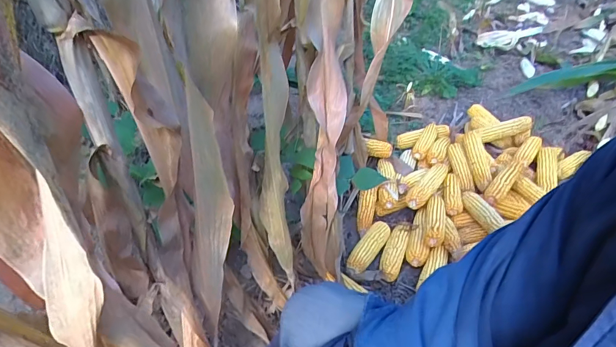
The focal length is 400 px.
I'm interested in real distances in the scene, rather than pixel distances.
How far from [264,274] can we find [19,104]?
0.66 meters

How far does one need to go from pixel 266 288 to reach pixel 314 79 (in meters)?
0.44

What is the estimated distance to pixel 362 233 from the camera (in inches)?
48.87

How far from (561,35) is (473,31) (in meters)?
0.48

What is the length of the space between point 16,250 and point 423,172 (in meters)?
1.16

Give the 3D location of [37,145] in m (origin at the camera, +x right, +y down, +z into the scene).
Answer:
(-0.161, -0.017, 0.240)

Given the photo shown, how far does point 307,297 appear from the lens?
1.553ft

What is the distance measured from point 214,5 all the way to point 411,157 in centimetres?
109.0

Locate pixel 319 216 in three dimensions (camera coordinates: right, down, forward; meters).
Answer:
(0.029, 0.105, 0.984)

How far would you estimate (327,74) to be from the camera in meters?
0.82

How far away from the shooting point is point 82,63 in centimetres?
41.2

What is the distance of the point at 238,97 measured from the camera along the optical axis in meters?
0.65

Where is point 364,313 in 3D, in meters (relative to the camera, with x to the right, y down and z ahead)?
(0.063, 0.156, 0.451)

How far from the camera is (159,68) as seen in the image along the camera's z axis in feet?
2.02

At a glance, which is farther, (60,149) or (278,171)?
(278,171)

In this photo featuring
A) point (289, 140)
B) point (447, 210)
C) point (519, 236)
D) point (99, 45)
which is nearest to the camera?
point (519, 236)

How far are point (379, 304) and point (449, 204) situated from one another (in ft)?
2.72

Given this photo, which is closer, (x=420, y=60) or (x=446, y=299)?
(x=446, y=299)

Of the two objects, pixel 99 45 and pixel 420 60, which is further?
pixel 420 60

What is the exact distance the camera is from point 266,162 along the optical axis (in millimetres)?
724

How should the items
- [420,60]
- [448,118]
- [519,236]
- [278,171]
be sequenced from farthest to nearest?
[420,60]
[448,118]
[278,171]
[519,236]

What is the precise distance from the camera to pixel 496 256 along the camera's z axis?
13.31 inches

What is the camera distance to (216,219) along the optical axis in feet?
1.87
